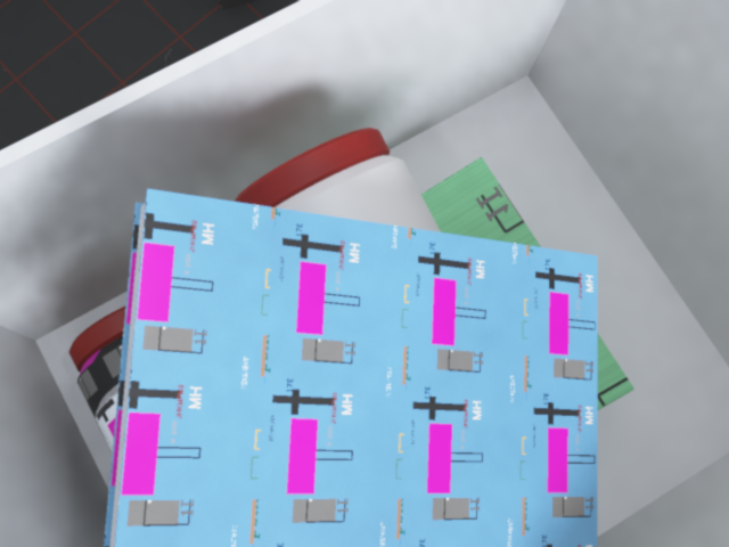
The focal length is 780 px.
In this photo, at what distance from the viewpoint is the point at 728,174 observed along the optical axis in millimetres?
423

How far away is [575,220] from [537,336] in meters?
0.23

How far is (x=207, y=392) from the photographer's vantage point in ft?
0.87

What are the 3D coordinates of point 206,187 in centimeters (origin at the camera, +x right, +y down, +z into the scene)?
(-8.8, -4.8, 43.4)

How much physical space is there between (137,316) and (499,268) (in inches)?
5.82

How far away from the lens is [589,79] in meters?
0.50

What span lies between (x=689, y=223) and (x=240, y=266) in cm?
31.6

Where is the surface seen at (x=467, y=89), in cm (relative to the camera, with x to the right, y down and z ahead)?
(6.9, -12.3, 52.3)

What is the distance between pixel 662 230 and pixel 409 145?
177 millimetres

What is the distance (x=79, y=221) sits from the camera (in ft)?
1.27

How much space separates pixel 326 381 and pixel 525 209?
299 mm

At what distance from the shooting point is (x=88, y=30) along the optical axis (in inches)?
22.18

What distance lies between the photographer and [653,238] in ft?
1.72

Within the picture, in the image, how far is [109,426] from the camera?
0.36 meters

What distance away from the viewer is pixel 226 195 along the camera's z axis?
460 millimetres

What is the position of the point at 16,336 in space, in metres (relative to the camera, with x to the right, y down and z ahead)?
(-0.212, 0.039, 0.469)

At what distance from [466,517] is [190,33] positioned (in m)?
0.41

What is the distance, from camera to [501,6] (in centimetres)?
43.1
